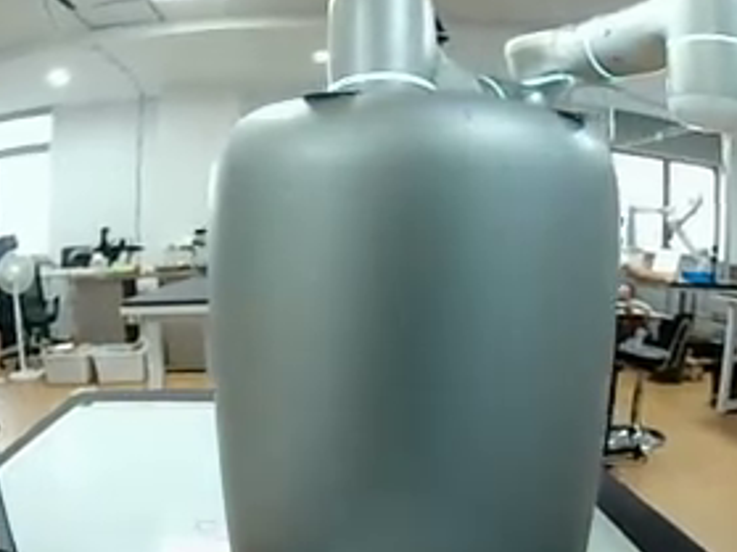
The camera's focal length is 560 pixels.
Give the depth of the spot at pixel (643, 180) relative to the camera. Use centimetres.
517.2 centimeters.

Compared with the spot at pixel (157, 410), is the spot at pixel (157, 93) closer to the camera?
No.

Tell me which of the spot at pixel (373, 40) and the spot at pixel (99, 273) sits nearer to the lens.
The spot at pixel (373, 40).

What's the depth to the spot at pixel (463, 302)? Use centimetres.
6.2 centimeters.

